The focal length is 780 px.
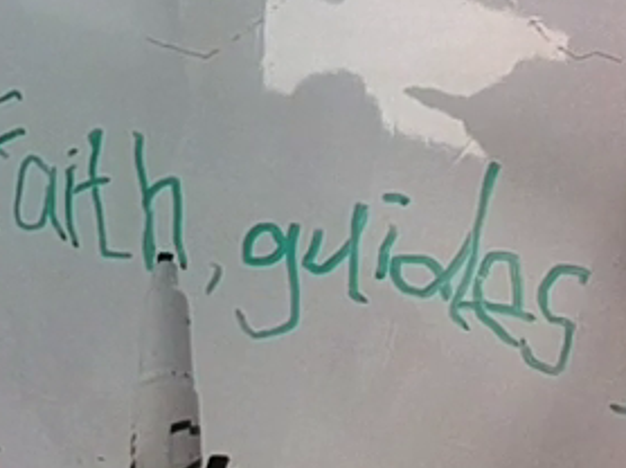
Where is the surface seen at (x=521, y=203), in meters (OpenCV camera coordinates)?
(0.057, -0.007, 0.207)

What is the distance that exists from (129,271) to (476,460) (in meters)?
0.131

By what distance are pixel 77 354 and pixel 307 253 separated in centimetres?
10.7

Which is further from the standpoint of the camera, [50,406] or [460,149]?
[50,406]

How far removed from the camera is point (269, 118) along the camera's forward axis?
0.734ft

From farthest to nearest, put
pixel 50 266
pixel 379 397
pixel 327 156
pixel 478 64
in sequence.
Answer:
pixel 50 266, pixel 379 397, pixel 327 156, pixel 478 64

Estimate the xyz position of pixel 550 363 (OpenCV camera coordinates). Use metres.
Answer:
(0.069, 0.038, 0.219)

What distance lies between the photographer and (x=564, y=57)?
0.623 feet

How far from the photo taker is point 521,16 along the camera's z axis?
0.190 meters

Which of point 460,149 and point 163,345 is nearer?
point 163,345

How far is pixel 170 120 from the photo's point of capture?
9.27 inches

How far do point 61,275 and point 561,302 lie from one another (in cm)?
17.1

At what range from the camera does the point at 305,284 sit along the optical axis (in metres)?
0.238

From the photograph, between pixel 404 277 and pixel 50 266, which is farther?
pixel 50 266

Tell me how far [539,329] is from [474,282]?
24 millimetres

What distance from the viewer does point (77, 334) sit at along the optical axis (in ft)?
0.914

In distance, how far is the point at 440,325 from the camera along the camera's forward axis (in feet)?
0.743

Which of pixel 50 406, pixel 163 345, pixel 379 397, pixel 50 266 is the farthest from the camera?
pixel 50 406

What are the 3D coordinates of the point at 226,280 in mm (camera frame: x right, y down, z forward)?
(-27, 15, 247)

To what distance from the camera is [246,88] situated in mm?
223

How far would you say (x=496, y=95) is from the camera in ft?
0.653

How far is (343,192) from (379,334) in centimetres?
4.5

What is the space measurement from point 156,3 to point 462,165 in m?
0.103
